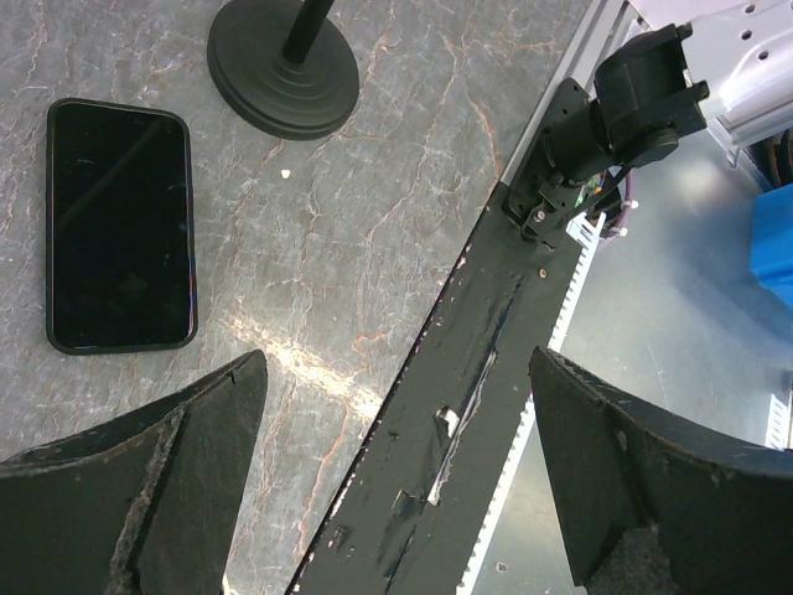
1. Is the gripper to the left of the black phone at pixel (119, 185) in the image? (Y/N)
N.
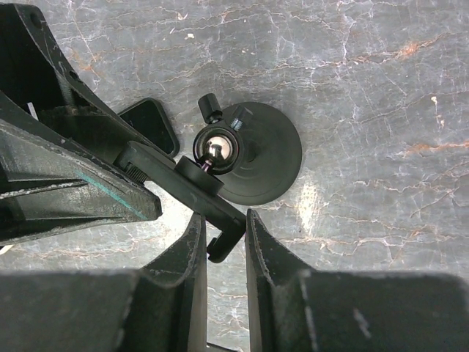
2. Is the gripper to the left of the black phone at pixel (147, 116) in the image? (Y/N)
N.
